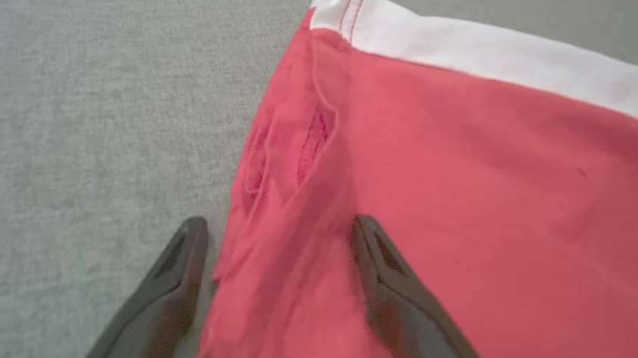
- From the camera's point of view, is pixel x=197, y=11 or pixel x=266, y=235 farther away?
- Pixel x=197, y=11
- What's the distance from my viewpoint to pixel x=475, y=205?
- 4.8 inches
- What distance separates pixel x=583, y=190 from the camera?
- 5.2 inches
